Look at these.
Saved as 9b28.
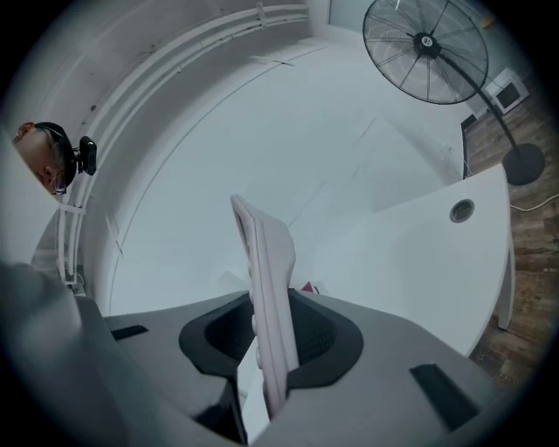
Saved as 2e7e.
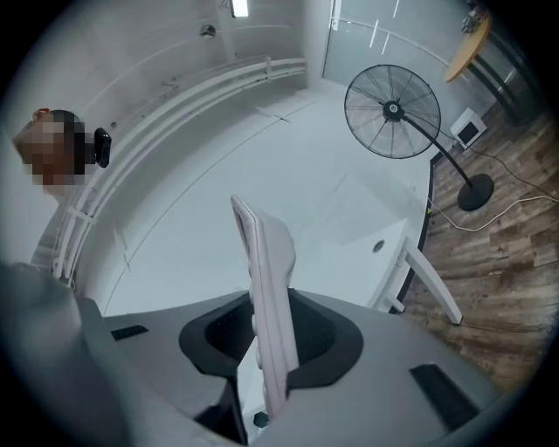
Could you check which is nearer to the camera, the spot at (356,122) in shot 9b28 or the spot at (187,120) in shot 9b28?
The spot at (356,122) in shot 9b28
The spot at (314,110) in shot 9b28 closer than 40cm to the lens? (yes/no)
No
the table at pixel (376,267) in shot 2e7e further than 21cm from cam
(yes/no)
Yes
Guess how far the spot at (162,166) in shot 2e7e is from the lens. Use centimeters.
125.9cm
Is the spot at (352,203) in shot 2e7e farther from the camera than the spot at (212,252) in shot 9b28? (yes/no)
Yes
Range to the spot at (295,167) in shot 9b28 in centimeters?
67.7cm
